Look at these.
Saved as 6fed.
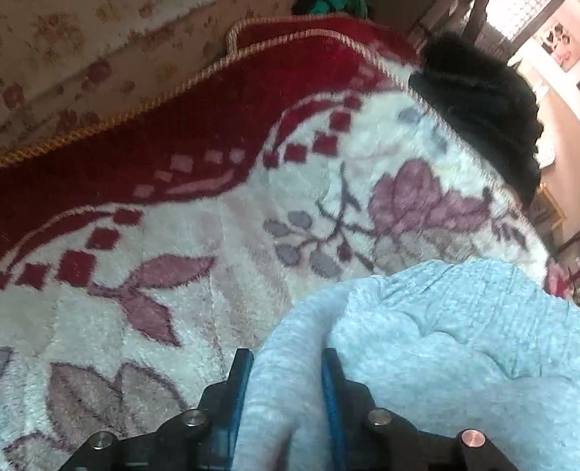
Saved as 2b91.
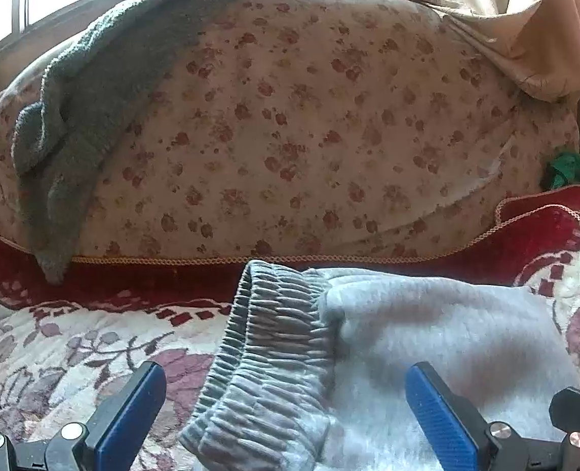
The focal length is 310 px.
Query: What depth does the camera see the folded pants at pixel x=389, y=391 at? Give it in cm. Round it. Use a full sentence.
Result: The folded pants at pixel x=389, y=391 sit 14 centimetres from the camera.
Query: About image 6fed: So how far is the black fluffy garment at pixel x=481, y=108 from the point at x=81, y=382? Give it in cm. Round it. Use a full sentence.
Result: The Euclidean distance from the black fluffy garment at pixel x=481, y=108 to the point at x=81, y=382 measures 48 centimetres.
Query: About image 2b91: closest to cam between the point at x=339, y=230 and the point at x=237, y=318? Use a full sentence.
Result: Of the point at x=339, y=230 and the point at x=237, y=318, the lower depth value goes to the point at x=237, y=318.
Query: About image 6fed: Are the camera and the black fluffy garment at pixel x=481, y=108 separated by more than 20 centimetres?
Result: yes
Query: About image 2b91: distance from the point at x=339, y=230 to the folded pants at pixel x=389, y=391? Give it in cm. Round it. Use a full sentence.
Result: A string stretched from the point at x=339, y=230 to the folded pants at pixel x=389, y=391 would measure 36 centimetres.
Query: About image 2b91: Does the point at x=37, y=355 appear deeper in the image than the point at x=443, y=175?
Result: no
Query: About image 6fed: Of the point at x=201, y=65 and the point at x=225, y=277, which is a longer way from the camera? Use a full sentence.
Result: Seen from the camera, of the point at x=201, y=65 and the point at x=225, y=277 the further one is the point at x=201, y=65.
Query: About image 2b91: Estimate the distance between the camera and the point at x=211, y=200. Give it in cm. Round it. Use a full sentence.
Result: The image puts the point at x=211, y=200 at a depth of 49 centimetres.
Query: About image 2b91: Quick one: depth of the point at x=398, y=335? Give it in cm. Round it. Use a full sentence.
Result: The depth of the point at x=398, y=335 is 14 centimetres.
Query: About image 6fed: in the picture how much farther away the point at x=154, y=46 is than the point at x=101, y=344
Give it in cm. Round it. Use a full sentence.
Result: The depth offset of the point at x=154, y=46 relative to the point at x=101, y=344 is 12 centimetres.
